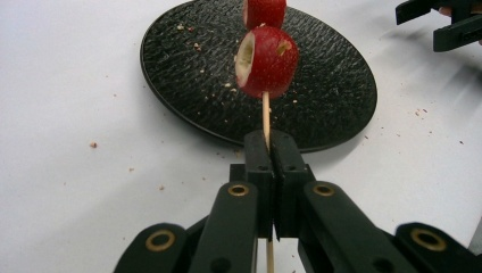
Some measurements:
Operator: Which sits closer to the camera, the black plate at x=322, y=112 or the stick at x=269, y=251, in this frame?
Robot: the stick
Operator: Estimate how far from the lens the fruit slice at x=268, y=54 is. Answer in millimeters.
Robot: approximately 96 millimeters
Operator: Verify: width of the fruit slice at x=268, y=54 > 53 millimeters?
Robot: no
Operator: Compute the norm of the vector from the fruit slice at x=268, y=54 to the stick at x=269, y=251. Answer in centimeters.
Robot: approximately 7.4 centimeters
